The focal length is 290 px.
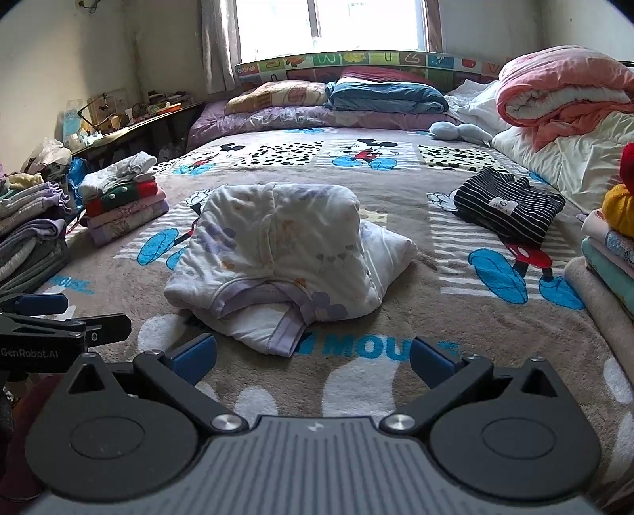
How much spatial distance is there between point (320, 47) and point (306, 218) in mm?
1741

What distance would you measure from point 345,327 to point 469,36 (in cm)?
184.9

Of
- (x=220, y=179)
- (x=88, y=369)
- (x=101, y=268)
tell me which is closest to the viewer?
(x=88, y=369)

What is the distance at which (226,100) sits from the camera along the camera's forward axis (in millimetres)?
1585

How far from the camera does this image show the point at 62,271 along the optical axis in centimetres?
48.0

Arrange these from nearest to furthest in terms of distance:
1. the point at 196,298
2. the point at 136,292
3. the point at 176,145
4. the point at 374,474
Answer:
the point at 374,474 < the point at 196,298 < the point at 136,292 < the point at 176,145

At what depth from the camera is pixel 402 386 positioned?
25.6 cm

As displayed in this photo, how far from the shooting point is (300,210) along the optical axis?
0.361 meters

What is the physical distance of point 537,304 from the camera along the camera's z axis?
0.994ft

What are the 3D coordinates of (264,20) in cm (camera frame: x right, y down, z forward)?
(-32.8, -160.5, 139.3)

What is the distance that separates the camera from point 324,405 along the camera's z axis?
0.252 m

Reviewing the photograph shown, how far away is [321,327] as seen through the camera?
32.9 centimetres

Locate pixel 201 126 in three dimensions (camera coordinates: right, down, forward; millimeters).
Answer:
(-664, -825, 1493)

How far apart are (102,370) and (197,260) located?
0.931 ft

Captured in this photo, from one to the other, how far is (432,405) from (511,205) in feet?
1.661

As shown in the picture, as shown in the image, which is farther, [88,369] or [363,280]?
[363,280]

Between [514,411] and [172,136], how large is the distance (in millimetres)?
2396

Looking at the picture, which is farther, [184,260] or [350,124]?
[350,124]

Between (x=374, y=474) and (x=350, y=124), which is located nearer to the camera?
(x=374, y=474)

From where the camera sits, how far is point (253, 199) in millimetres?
385

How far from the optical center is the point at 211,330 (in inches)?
13.24

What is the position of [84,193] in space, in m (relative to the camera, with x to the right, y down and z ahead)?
(-0.526, -0.169, 0.502)

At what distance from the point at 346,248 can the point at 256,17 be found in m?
1.970
